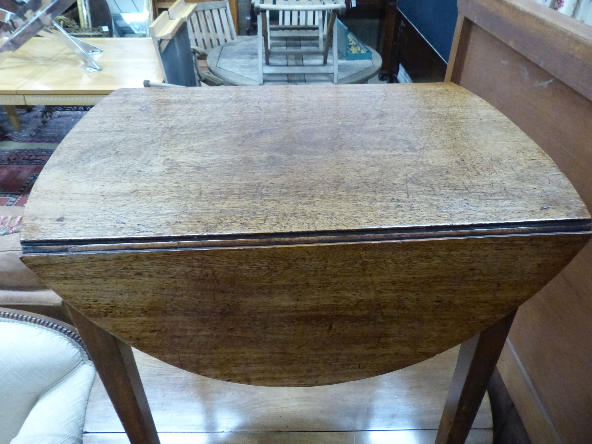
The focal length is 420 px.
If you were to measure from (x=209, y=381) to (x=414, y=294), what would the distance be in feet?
2.26

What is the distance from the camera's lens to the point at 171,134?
66 cm

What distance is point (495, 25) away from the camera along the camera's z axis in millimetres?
855

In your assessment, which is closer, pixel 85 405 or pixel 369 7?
pixel 85 405

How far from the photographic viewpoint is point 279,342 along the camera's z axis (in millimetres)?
580

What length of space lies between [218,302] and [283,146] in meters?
0.26

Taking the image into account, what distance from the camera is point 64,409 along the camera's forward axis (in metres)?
0.97

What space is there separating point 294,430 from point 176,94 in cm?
76

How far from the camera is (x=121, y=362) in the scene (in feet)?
2.10

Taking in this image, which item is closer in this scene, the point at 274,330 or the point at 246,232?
the point at 246,232

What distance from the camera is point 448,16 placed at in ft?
7.09

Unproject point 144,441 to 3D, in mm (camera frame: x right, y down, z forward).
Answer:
(-268, 390, 747)

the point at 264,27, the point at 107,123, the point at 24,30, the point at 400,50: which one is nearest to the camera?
the point at 107,123

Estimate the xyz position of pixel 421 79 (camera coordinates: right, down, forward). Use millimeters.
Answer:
(802, -906, 2684)

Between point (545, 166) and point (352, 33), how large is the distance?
3.00 meters

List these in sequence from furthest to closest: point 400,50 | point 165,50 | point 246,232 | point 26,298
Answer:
point 400,50 > point 165,50 > point 26,298 > point 246,232

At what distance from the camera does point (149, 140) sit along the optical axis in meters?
0.64

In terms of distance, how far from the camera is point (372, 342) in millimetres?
589

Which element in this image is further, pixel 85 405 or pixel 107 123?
pixel 85 405

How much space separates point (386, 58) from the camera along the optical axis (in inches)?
141

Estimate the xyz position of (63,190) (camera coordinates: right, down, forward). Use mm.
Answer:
(-298, -40, 538)

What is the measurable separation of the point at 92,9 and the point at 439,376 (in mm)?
3590

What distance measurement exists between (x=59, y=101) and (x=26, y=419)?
153cm
